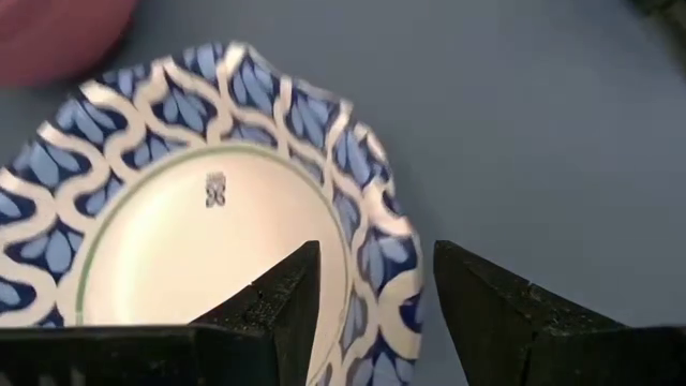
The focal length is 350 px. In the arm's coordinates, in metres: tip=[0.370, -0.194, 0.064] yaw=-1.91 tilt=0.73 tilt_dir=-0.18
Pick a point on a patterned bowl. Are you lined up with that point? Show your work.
Patterned bowl: pixel (204, 164)
Where the gripper would land if lowered vertically: (379, 260)
Gap right in the picture: about -0.091 m
Gap up in the picture: about 0.058 m
Picture right, in the arm's axes = (cos(yaw), sin(yaw)) = (cos(-1.91), sin(-1.91)) = (-0.333, -0.943)
Picture up, in the arm's axes = (-sin(yaw), cos(yaw)) = (0.943, -0.333)
Move = gap right * picture right + gap up * picture up = -0.091 * (-0.333, -0.943) + 0.058 * (0.943, -0.333) = (0.085, 0.066) m
Target = tip + move = (0.370, -0.194) + (0.085, 0.066) = (0.455, -0.128) m
Length of the move = sqrt(0.085^2 + 0.066^2) = 0.108 m
Lined up (within 0.02 m)? 0.108 >= 0.02, so no
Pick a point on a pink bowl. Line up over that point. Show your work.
Pink bowl: pixel (60, 33)
Where the gripper would land if lowered vertically: (379, 260)
Gap right in the picture: about -0.154 m
Gap up in the picture: about 0.116 m
Picture right, in the arm's axes = (cos(yaw), sin(yaw)) = (cos(-1.91), sin(-1.91)) = (-0.333, -0.943)
Picture up, in the arm's axes = (-sin(yaw), cos(yaw)) = (0.943, -0.333)
Move = gap right * picture right + gap up * picture up = -0.154 * (-0.333, -0.943) + 0.116 * (0.943, -0.333) = (0.161, 0.107) m
Target = tip + move = (0.370, -0.194) + (0.161, 0.107) = (0.531, -0.087) m
Length of the move = sqrt(0.161^2 + 0.107^2) = 0.193 m
Lined up to begin with (within 0.02 m)? 0.193 >= 0.02, so no
